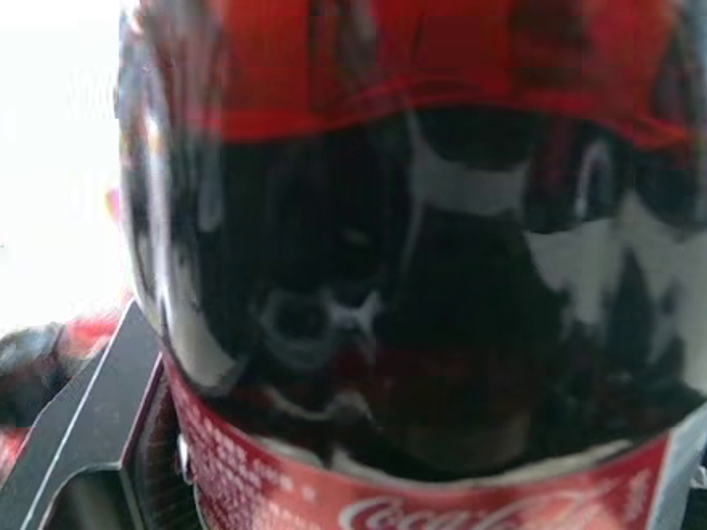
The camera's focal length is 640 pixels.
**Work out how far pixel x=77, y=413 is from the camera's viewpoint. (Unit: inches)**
Approximately 2.4 in.

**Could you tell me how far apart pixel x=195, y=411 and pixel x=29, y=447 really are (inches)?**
That's roughly 0.7 in.

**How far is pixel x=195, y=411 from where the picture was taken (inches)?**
It's roughly 2.3 in from the lens.

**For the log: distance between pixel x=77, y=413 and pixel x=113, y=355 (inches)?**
About 0.3 in apart.

